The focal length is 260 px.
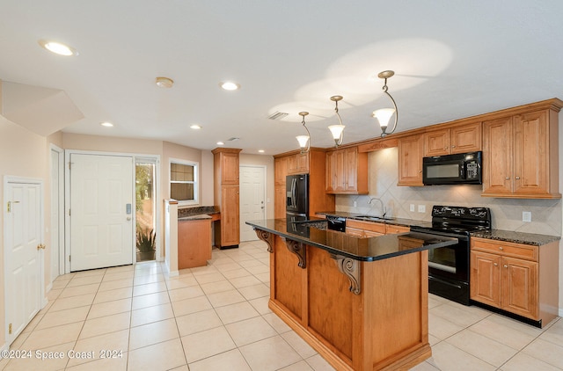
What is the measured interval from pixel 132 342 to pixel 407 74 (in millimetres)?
3449

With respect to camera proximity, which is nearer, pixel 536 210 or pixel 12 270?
pixel 12 270

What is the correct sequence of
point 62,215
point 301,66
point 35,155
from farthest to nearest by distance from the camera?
point 62,215
point 35,155
point 301,66

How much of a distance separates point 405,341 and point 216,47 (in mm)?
2676

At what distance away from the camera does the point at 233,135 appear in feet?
15.0

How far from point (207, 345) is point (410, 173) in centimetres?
366

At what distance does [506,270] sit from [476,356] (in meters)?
1.13

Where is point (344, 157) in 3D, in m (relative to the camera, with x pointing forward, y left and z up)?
(5.43, -1.34, 0.59)

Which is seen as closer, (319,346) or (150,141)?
(319,346)

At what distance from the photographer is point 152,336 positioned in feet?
8.32

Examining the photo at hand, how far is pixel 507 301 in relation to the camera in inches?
111

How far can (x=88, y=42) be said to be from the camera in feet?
5.39

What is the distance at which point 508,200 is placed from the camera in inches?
128

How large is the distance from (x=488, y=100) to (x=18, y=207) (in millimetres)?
4950

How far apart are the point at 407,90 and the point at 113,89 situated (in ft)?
9.14

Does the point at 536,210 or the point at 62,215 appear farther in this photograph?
the point at 62,215

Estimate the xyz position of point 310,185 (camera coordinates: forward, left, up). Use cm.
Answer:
(569, -66, 1)

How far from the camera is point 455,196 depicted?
379cm

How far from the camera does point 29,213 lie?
2793 millimetres

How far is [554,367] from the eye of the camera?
81.5 inches

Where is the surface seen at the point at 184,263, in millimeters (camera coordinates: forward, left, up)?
(4629, 1759, -1409)

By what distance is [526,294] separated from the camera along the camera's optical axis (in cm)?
266

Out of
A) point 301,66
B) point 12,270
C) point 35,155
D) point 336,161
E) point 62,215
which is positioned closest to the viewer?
point 301,66
